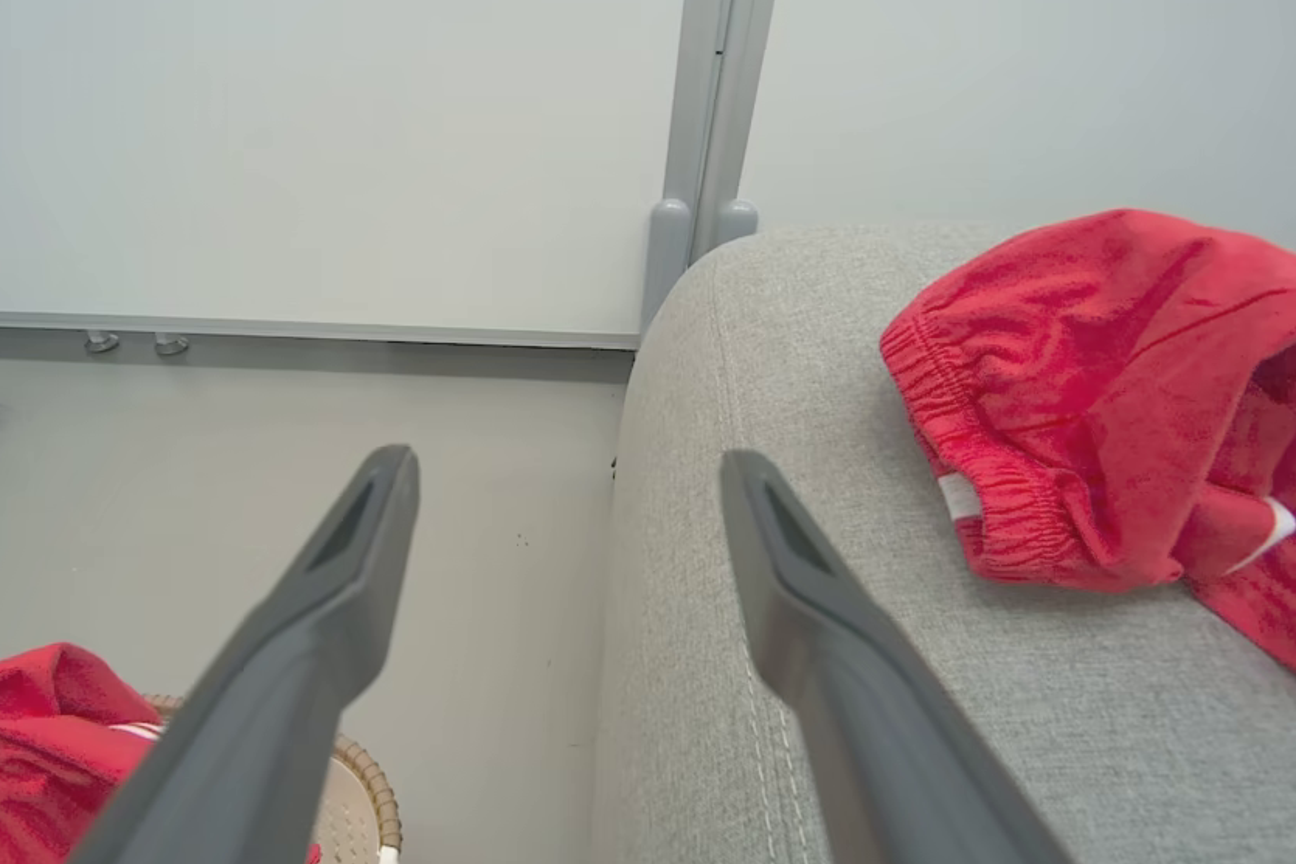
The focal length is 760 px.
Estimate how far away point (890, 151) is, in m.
0.721
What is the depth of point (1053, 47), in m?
0.659
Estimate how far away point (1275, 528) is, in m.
0.192
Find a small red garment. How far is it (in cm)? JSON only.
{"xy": [1200, 419], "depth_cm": 17.3}
